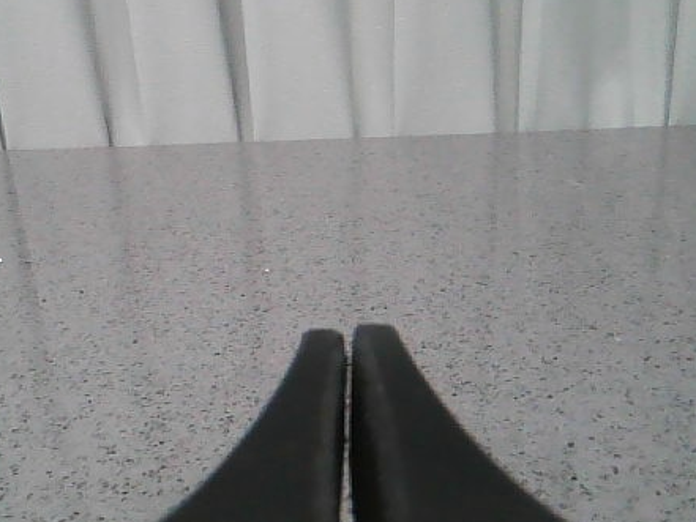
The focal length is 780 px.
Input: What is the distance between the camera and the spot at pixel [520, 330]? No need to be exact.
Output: About 41 cm
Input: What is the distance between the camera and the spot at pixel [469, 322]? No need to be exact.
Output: About 42 cm
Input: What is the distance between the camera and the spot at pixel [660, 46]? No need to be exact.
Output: About 75 cm
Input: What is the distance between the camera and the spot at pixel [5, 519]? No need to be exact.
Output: About 30 cm
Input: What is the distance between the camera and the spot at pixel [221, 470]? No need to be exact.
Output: About 8 cm
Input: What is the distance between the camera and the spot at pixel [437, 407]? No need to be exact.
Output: About 10 cm
